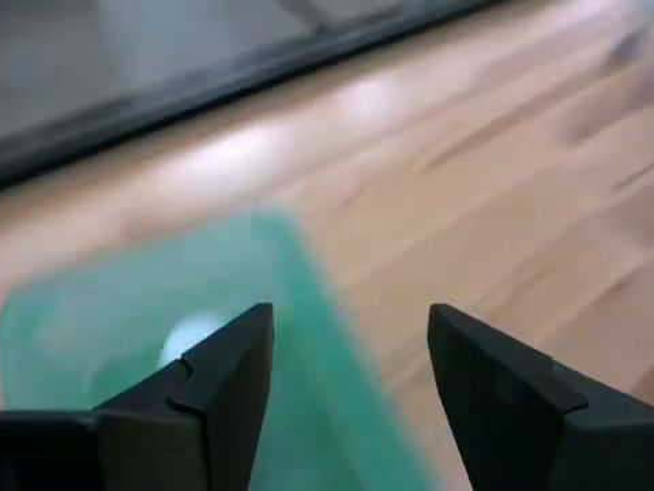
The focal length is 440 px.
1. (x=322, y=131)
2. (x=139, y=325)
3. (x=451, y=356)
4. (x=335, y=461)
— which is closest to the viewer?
(x=451, y=356)

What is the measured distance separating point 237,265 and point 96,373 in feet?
0.322

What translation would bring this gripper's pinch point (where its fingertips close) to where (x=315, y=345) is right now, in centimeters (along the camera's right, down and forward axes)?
(-1.5, 3.6, 13.7)

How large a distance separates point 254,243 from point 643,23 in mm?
502

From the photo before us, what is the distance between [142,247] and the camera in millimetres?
280

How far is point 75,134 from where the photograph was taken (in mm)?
342

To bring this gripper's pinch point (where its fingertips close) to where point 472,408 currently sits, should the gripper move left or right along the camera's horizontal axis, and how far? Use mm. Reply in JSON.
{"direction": "right", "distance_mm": 20}

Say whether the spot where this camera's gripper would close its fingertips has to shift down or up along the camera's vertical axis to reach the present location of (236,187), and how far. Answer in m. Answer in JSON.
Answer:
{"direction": "up", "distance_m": 0.061}

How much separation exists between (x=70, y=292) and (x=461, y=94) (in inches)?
13.46

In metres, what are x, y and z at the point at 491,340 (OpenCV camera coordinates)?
(0.031, 0.018, 0.085)

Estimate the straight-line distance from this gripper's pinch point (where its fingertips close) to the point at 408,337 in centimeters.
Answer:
15.2

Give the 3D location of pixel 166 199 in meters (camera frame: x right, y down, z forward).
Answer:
(-0.112, -0.032, 0.305)

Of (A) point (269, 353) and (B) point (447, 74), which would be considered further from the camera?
(B) point (447, 74)

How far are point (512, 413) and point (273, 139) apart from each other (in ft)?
0.996

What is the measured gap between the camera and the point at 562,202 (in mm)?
320

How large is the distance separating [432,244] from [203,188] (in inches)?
6.42

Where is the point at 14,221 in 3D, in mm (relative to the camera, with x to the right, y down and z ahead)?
(-208, -16, 286)

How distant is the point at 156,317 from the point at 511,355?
0.719 feet

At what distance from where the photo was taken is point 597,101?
0.395m

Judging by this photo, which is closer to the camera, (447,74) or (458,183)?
(458,183)

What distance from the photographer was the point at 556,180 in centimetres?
33.3

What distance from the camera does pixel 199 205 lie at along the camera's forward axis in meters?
0.303

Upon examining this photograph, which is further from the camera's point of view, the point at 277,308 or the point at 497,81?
the point at 497,81

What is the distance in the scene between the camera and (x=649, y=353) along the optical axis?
25.3cm

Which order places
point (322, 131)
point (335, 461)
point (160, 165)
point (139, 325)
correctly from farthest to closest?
1. point (322, 131)
2. point (160, 165)
3. point (139, 325)
4. point (335, 461)

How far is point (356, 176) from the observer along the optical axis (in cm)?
32.6

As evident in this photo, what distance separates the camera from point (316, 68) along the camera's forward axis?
1.325ft
